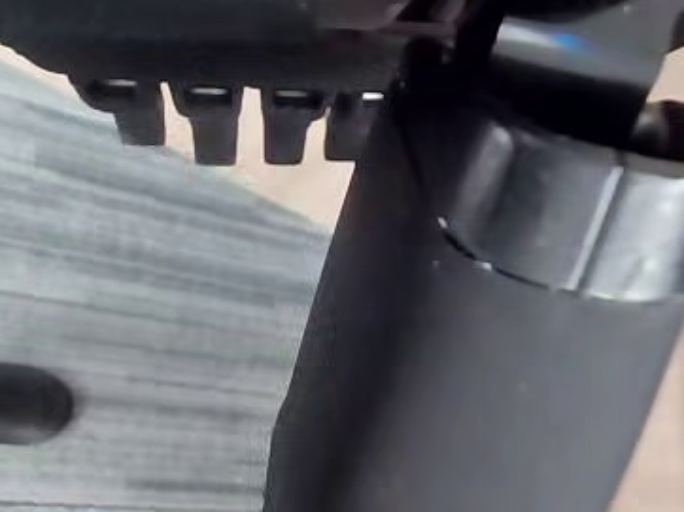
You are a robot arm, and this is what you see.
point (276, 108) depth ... 0.105 m
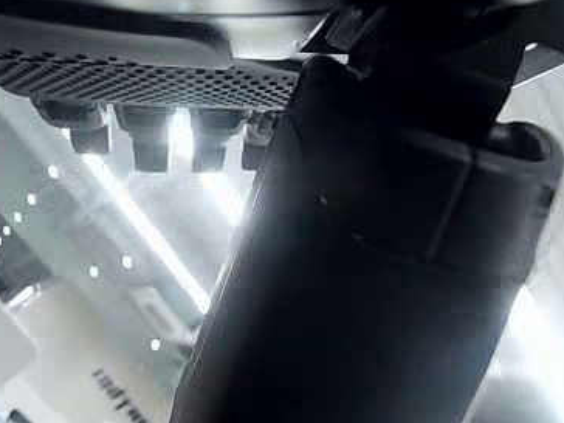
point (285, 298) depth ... 0.051 m
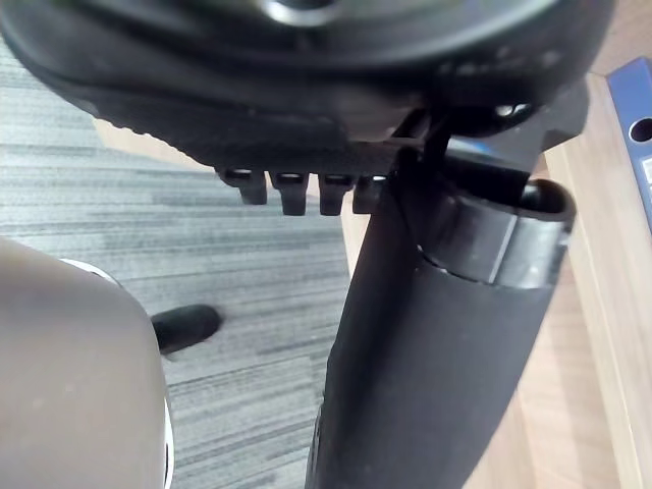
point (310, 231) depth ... 0.655 m
